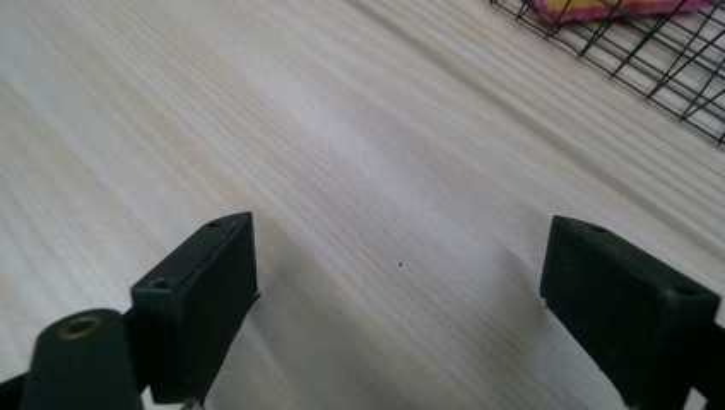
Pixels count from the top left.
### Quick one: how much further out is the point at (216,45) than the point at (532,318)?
about 3.3 cm

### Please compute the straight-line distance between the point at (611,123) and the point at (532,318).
about 7.6 cm

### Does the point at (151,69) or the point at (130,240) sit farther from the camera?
the point at (151,69)

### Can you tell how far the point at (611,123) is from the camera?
about 12.9 cm

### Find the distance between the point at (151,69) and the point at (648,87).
about 18.8 cm

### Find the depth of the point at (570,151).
about 12.5 cm

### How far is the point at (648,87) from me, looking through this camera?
about 14.3 cm

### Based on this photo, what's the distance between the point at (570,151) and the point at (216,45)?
about 13.3 cm

